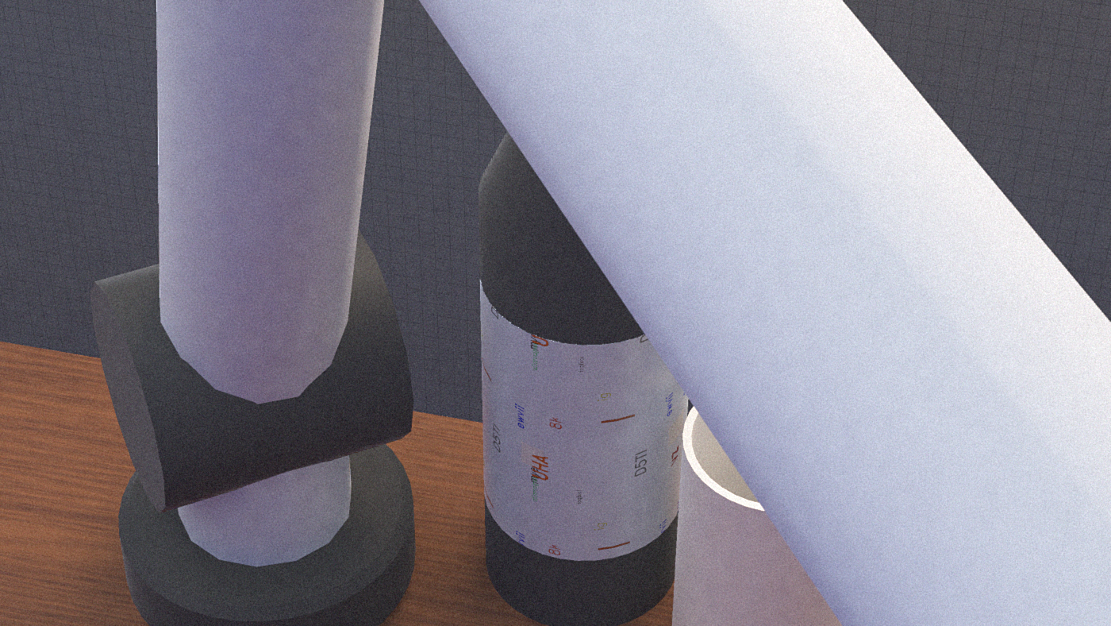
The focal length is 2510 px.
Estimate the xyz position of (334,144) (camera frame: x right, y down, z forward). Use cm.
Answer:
(-6.6, -5.0, 75.4)

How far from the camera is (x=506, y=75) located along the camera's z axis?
472 millimetres

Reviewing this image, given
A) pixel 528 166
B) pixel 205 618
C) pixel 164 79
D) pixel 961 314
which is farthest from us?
pixel 205 618

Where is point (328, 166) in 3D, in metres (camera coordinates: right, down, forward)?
(-0.069, -0.044, 0.762)

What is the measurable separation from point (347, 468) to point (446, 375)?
0.40m

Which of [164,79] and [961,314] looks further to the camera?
[164,79]

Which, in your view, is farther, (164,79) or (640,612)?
(640,612)

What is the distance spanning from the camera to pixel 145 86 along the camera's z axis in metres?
1.26

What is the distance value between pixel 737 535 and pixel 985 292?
1.553ft

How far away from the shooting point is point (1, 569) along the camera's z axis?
98.3 cm

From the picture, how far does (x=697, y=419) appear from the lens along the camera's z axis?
892 mm

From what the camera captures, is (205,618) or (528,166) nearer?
(528,166)

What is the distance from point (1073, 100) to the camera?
113.5 cm

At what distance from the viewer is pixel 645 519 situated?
36.61 inches

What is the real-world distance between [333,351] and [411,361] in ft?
1.54

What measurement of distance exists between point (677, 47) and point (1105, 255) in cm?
78.4

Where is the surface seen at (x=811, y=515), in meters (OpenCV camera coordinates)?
(0.041, 0.033, 0.407)

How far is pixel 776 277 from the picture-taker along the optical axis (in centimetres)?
41.5

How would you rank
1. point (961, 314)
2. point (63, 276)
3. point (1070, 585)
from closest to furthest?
point (1070, 585) < point (961, 314) < point (63, 276)

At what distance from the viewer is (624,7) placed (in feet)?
1.48

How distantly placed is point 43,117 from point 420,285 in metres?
0.21

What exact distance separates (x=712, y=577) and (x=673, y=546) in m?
0.07

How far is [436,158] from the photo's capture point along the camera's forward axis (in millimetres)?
1245
